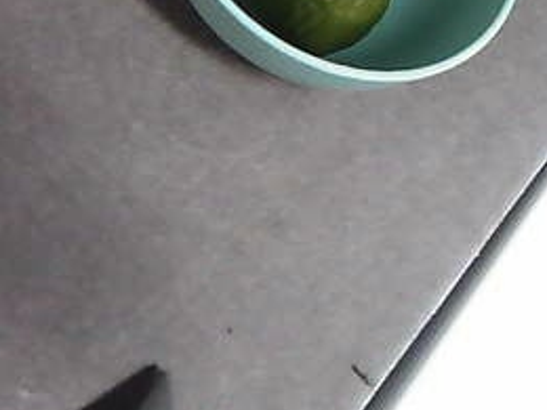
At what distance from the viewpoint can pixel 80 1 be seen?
0.312 m

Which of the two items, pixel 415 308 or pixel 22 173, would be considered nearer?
pixel 22 173

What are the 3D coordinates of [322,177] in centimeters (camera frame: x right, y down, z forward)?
(1.7, -0.9, 32.4)

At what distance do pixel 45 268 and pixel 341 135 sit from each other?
0.105 metres

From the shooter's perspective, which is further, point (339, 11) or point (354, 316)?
point (354, 316)

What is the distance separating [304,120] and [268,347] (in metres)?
0.077

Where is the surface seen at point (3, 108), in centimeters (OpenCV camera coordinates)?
(-7.9, -2.9, 29.7)

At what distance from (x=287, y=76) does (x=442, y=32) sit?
0.055m

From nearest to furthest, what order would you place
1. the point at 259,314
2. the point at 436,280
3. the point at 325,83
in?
the point at 325,83, the point at 259,314, the point at 436,280

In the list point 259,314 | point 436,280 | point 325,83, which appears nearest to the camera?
point 325,83

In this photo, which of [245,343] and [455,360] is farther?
[455,360]

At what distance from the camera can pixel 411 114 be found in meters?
0.340

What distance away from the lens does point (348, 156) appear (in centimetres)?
32.8

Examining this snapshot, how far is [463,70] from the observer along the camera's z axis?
351mm

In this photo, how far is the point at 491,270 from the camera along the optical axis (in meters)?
0.336

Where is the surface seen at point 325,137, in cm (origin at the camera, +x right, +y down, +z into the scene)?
(1.7, -2.3, 32.8)

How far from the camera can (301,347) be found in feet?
1.011

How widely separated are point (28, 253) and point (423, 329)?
5.07 inches

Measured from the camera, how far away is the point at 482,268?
336 millimetres

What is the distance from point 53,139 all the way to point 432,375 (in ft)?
0.468

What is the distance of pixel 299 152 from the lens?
1.061ft

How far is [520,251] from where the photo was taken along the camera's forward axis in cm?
34.0

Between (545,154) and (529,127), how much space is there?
0.48 inches
